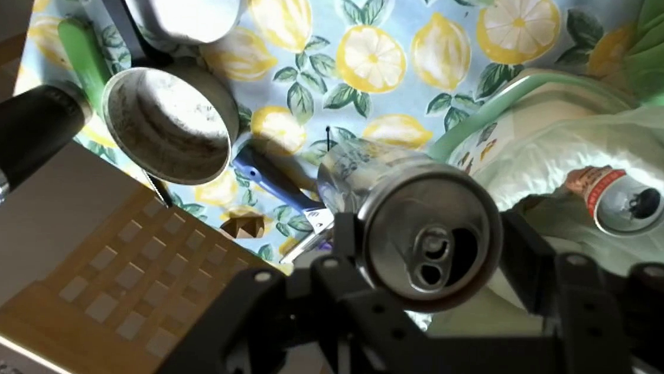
Question: between the surface at (123, 226) and the surface at (57, 229) which is further from camera
Reply in plain English.
Answer: The surface at (57, 229) is further away.

Question: What's the distance to the surface at (126, 233) from the camera position in centimetres? A rough figure will do. Reply in plain English.
Answer: I'd estimate 83 centimetres.

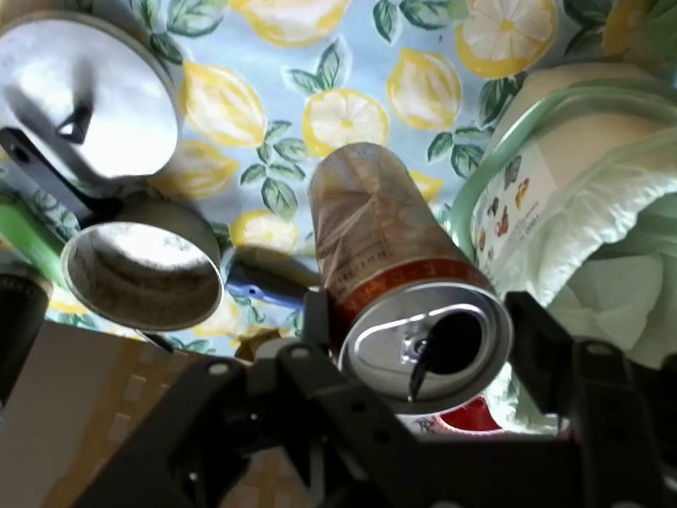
Question: between the surface at (20, 58) and the surface at (92, 451) which is further from camera
Reply in plain English.
Answer: The surface at (92, 451) is further away.

Question: What's the distance to the surface at (139, 419) from the camera position in centimetres? A rough figure will do. Reply in plain English.
Answer: I'd estimate 81 centimetres.

